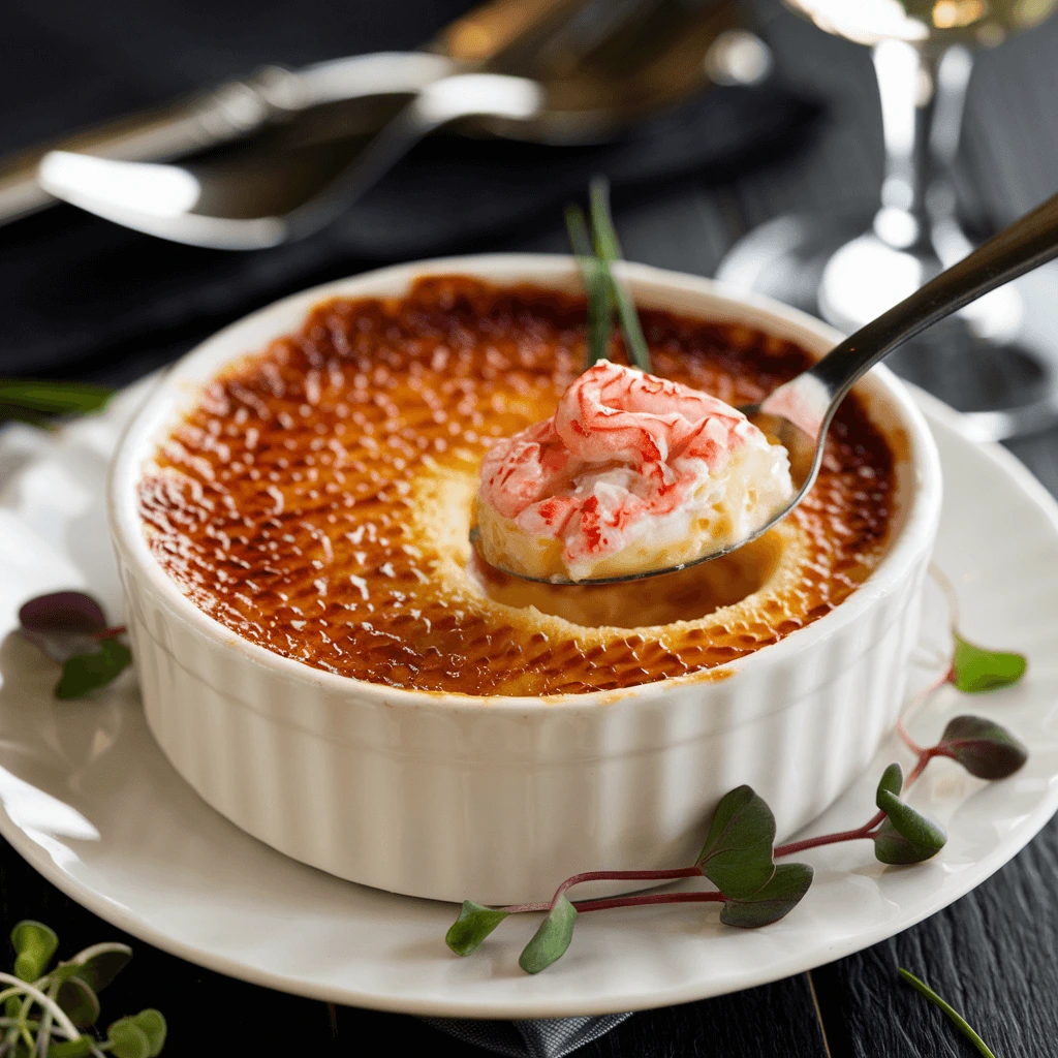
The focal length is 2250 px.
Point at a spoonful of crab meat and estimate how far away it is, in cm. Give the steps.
Location: (627, 484)
Edge pixels: (478, 509), (786, 455)
Size in pixels = sqrt((786 - 478)**2 + (509 - 455)**2) = 313 px
Physical size ~ 4.1 cm
Distance = focal length * physical size / size in pixels = 2250 * 4.1 / 313 = 29.5 cm
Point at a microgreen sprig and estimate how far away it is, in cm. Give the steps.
Location: (754, 830)
Edge pixels: (458, 953), (1004, 728)
Size in pixels = sqrt((1004 - 458)**2 + (953 - 728)**2) = 591 px
Physical size ~ 7.6 cm
Distance = focal length * physical size / size in pixels = 2250 * 7.6 / 591 = 28.9 cm
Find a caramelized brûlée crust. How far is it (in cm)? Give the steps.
Location: (398, 483)
Edge pixels: (144, 477), (884, 530)
Size in pixels = sqrt((884 - 144)**2 + (530 - 477)**2) = 742 px
Physical size ~ 10.6 cm
Distance = focal length * physical size / size in pixels = 2250 * 10.6 / 742 = 32.1 cm
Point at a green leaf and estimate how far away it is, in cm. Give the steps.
Location: (613, 255)
Edge pixels: (593, 179), (643, 369)
Size in pixels = sqrt((643 - 593)**2 + (369 - 179)**2) = 196 px
Physical size ~ 3.1 cm
Distance = focal length * physical size / size in pixels = 2250 * 3.1 / 196 = 35.6 cm
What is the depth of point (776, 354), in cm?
35.4
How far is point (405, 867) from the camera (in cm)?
29.3
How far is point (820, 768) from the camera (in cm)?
30.1
